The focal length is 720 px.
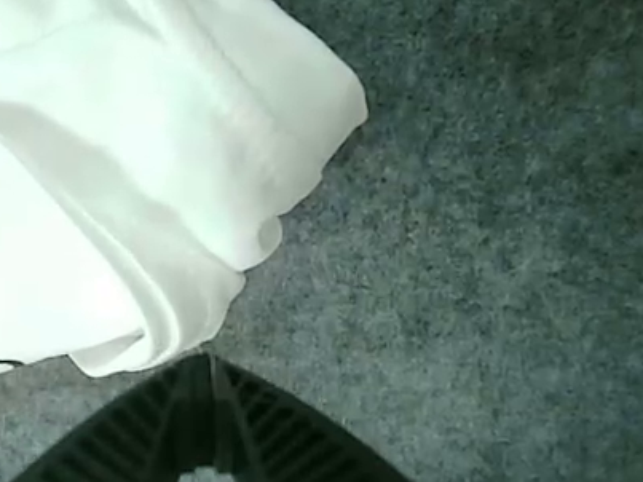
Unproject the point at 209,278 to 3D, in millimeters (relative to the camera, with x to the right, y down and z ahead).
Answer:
(-26, 9, 165)

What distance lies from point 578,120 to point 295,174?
8.3 cm

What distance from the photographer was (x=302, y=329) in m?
0.21

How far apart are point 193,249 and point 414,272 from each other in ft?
0.23

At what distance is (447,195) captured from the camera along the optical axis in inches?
7.88

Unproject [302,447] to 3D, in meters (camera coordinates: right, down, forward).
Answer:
(-0.003, 0.030, 0.103)

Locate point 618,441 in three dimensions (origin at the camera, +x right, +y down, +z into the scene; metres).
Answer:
(0.088, 0.060, 0.225)

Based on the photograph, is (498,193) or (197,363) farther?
(498,193)

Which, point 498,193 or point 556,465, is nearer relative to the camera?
point 498,193

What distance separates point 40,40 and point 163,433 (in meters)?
0.09

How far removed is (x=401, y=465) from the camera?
0.22m

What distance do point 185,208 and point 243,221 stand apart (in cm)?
1.3

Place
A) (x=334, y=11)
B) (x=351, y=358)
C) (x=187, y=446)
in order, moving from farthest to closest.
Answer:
1. (x=351, y=358)
2. (x=334, y=11)
3. (x=187, y=446)

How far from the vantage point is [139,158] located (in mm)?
154

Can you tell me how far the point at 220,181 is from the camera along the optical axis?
156 mm

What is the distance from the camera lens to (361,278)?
8.04 inches

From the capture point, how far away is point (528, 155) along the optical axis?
199 millimetres

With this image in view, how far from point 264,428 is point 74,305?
0.07 meters

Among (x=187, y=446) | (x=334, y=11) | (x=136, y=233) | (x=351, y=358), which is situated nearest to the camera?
(x=187, y=446)

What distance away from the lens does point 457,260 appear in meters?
0.20

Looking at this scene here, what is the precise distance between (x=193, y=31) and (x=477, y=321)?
4.49 inches

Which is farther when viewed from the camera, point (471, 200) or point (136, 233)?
point (471, 200)

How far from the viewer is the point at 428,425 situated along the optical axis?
21.7 cm
